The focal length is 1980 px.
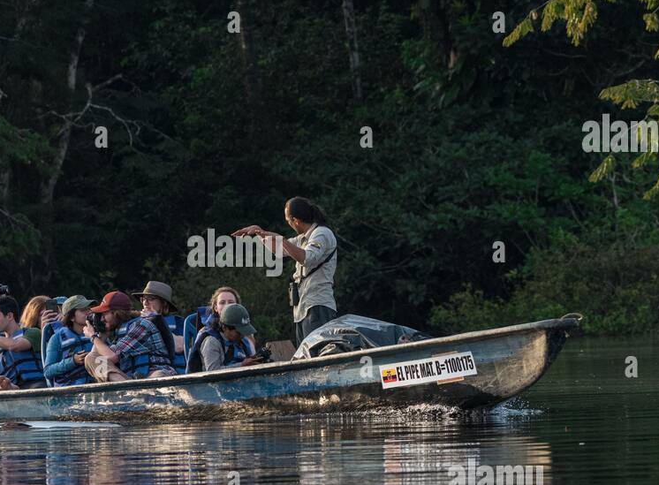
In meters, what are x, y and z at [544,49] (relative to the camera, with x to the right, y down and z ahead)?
(4.44, -4.00, 41.41)

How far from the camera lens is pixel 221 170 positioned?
43.3 m

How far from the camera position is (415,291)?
40.1m

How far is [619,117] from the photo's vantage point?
137 ft

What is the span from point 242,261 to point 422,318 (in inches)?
189

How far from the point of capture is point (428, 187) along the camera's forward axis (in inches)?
1602

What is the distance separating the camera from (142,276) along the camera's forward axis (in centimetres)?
4379

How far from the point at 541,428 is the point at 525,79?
90.8ft

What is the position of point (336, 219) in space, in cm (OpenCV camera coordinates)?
(13, -47, 4036)

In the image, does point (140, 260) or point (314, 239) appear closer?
point (314, 239)

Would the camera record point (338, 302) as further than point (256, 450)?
Yes

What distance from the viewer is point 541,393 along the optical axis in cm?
1935

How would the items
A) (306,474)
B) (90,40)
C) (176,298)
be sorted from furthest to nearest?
(90,40) > (176,298) > (306,474)

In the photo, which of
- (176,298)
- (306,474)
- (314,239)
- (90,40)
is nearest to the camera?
(306,474)

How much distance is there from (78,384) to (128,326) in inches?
36.8

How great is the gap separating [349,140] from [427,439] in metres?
29.2

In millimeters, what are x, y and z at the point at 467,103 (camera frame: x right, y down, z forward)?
(2898, -2910, 41931)

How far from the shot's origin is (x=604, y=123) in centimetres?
3960

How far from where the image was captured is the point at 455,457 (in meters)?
12.1

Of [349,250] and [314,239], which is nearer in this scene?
[314,239]

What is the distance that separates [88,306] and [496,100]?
85.7ft

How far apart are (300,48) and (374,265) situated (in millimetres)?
6288

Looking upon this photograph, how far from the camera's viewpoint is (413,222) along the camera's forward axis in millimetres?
39868
